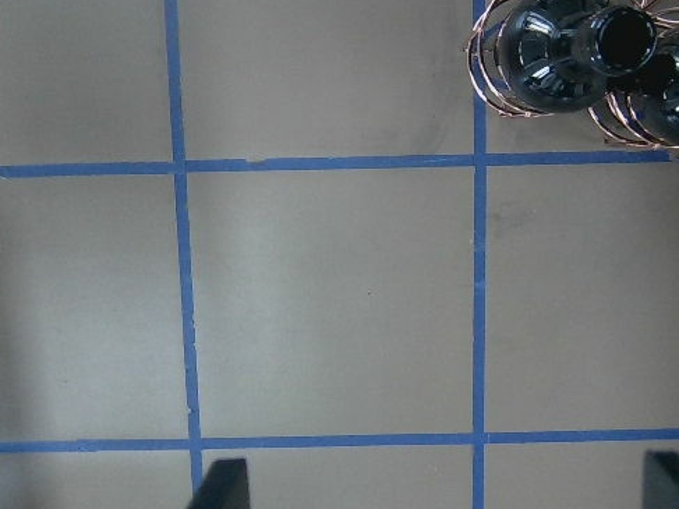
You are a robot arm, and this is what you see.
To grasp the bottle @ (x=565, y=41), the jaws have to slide right.
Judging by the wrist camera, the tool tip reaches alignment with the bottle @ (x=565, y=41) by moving up.
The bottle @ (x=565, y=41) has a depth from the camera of 322 millimeters.
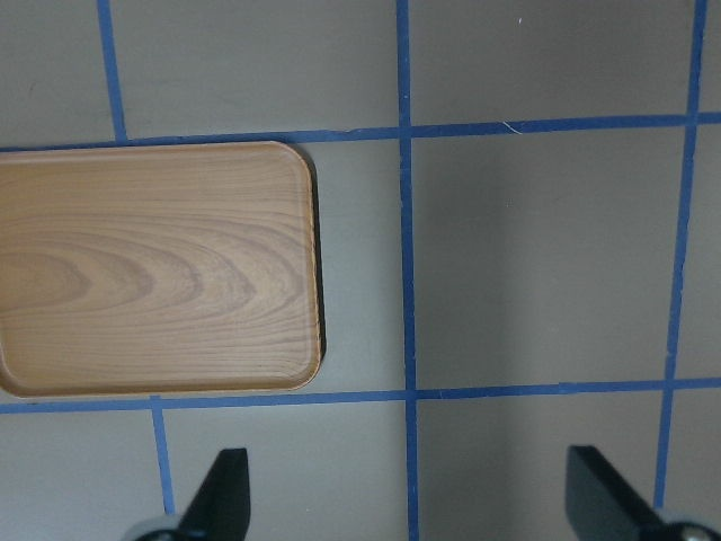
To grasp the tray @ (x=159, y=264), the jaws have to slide left.
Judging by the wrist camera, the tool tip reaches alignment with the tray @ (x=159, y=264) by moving up.
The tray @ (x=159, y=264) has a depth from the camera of 470 millimeters.
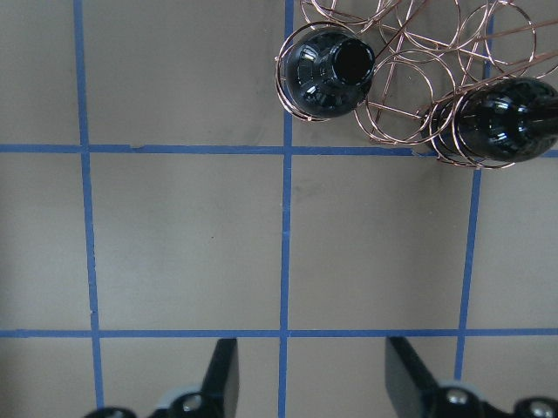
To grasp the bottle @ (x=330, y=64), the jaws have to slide right.
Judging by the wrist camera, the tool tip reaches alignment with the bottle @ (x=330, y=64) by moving up.
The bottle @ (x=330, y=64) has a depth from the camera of 240 millimeters.
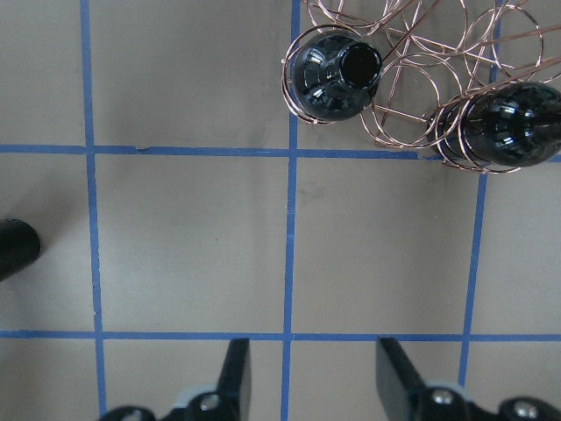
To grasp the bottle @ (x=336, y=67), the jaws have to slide right.
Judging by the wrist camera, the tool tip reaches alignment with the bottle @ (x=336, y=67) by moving up.
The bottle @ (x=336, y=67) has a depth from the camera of 243 millimeters.
